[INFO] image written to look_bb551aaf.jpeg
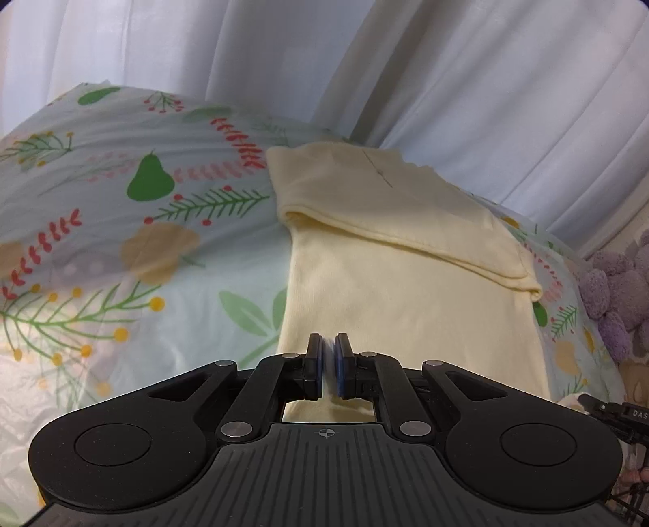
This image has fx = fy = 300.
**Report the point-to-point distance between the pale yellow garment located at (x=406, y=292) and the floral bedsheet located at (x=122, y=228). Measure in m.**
0.313 m

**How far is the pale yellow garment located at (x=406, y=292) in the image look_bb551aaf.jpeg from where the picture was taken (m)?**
0.329 m

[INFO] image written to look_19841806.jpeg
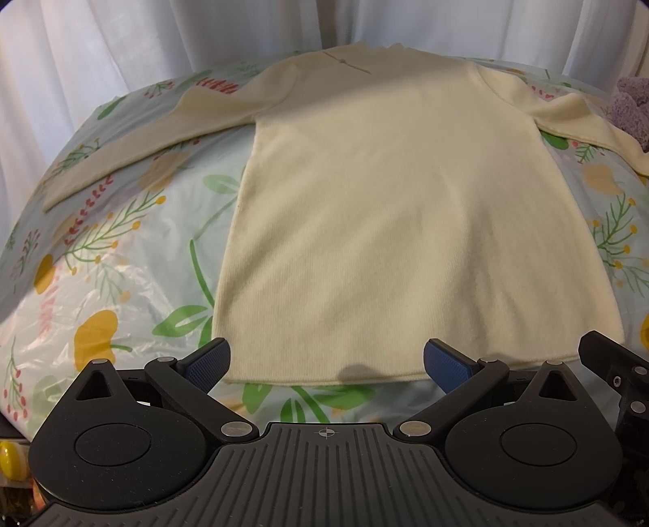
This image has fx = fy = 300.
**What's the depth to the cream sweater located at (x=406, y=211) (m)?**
0.272 m

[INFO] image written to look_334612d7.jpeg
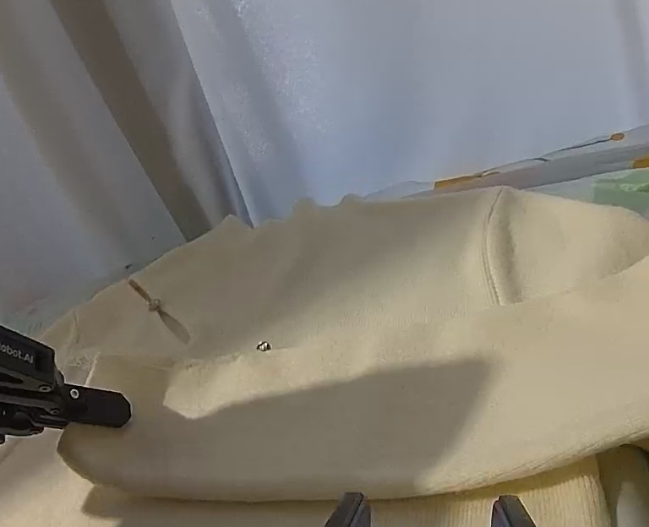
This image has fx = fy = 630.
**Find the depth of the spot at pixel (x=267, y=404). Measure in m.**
0.277 m

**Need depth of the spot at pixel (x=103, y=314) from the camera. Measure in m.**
0.455 m

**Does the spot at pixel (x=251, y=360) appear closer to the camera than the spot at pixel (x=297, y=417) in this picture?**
Nope

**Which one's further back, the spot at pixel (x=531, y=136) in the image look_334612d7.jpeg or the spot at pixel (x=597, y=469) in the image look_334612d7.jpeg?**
The spot at pixel (x=531, y=136) in the image look_334612d7.jpeg

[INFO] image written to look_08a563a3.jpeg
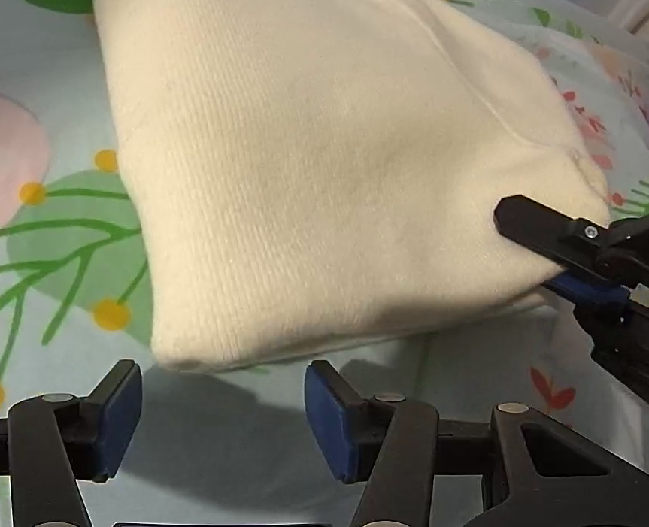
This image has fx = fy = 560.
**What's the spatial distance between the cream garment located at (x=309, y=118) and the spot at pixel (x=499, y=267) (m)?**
0.086 m

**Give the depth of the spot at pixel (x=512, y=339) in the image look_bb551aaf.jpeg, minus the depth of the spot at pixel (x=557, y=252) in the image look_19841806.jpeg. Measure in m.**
0.112 m

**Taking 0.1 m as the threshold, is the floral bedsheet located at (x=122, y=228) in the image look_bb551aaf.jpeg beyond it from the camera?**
Yep

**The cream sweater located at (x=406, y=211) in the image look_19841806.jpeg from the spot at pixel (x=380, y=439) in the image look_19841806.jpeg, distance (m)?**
0.241 m

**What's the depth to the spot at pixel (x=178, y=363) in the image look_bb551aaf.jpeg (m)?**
0.210 m

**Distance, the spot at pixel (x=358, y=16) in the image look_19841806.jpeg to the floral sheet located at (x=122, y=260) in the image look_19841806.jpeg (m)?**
0.583 m

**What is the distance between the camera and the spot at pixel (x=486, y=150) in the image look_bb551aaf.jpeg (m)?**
0.532 m

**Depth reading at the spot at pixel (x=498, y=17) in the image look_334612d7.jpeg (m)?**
0.418 m

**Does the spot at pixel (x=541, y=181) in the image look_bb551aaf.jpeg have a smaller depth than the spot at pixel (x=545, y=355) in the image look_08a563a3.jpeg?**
Nope

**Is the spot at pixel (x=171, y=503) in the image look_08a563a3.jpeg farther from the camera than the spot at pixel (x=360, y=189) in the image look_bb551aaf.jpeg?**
Nope

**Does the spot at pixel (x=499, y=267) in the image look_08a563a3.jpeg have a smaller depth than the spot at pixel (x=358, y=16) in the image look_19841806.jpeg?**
Yep

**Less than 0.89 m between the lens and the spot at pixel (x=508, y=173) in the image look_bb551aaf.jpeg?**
Yep

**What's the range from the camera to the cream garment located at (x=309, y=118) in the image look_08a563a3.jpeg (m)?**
0.185 m

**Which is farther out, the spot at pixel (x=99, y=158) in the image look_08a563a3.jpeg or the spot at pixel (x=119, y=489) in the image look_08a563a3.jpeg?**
The spot at pixel (x=99, y=158) in the image look_08a563a3.jpeg

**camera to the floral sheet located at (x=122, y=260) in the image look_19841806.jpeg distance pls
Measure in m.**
0.289 m

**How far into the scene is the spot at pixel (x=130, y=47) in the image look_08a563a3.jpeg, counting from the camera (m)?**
0.187 m

